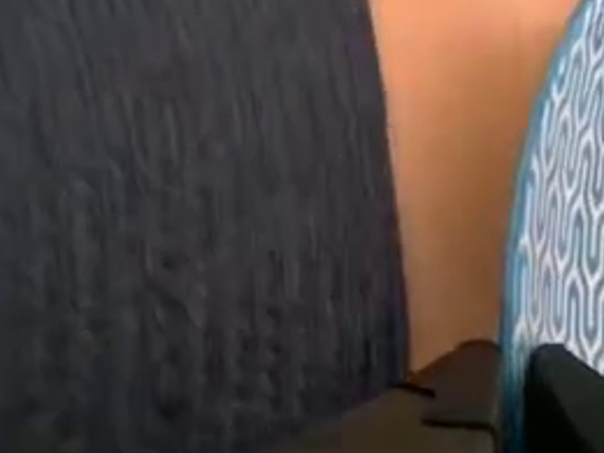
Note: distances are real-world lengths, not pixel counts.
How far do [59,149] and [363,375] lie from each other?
53 millimetres

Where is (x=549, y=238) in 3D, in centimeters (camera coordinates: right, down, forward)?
(4.1, 0.2, 12.0)

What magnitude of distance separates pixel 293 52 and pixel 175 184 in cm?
3.0

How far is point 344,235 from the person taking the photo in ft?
0.388

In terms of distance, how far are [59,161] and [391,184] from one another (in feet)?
0.166

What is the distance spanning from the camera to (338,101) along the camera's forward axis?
0.124m

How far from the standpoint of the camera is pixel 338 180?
12.0cm

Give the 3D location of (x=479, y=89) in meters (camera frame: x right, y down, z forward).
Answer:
(0.035, -0.027, 0.144)

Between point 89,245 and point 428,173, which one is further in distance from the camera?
point 428,173

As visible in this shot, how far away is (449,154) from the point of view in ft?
0.449

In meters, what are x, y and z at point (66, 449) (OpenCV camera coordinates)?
(-0.027, 0.027, 0.097)

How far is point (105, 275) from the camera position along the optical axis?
0.335 feet

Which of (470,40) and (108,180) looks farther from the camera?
(470,40)

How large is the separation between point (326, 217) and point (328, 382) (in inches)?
0.98

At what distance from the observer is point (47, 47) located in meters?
0.106

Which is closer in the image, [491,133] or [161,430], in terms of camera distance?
[161,430]

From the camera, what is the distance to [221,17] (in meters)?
0.118

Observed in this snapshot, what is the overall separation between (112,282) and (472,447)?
5.3cm

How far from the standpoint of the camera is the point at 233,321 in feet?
0.352

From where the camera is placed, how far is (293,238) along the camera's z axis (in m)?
0.114

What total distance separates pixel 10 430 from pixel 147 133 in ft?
0.135
